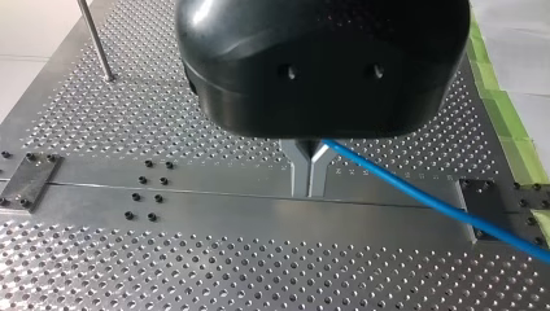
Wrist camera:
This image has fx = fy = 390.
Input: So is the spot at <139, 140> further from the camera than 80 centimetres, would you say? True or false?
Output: False.
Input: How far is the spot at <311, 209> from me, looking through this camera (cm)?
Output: That's 53.1 centimetres.
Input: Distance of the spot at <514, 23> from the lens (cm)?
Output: Roughly 86.3 centimetres.
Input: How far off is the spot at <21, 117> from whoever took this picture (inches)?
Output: I'd say 25.0 inches.
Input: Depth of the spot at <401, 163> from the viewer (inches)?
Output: That's 23.1 inches.
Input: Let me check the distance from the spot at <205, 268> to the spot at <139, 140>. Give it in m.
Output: Just about 0.247 metres.
